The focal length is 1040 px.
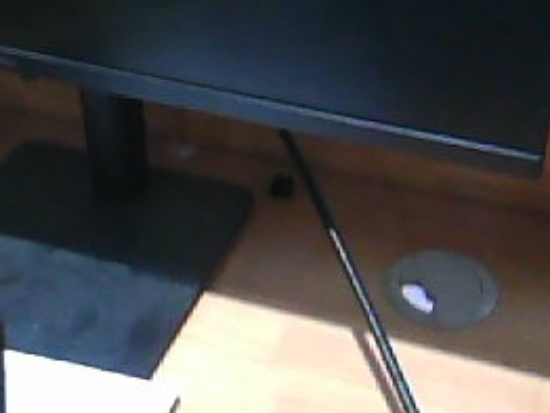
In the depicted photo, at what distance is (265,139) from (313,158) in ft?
0.114

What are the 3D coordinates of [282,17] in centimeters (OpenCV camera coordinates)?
(0.3, -8.1, 44.1)

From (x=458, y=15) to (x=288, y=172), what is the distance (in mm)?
295

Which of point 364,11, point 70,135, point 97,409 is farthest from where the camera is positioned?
point 70,135

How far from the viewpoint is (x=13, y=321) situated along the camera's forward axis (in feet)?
1.908

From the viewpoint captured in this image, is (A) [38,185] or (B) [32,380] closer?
(B) [32,380]

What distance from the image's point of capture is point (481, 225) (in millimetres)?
652

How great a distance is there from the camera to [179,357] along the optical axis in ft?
1.867

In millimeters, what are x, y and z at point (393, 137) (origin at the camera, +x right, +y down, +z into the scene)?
(52, -30, 453)

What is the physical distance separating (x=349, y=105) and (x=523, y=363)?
0.196 m

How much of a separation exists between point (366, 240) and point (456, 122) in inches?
8.37

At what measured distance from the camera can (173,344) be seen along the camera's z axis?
22.66 inches

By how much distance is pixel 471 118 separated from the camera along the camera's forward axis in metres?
0.435

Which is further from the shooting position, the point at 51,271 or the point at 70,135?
the point at 70,135

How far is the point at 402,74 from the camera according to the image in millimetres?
435

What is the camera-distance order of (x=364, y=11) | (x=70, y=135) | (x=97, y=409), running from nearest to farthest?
(x=364, y=11)
(x=97, y=409)
(x=70, y=135)

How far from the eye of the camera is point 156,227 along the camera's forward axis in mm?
641

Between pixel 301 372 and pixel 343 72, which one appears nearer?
pixel 343 72

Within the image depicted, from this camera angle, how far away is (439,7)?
41.1 centimetres

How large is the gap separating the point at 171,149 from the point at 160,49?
9.58 inches

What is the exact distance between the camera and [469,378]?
0.555 metres

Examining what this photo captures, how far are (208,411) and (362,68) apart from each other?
7.99 inches

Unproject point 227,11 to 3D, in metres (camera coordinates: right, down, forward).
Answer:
(-0.021, -0.085, 0.448)
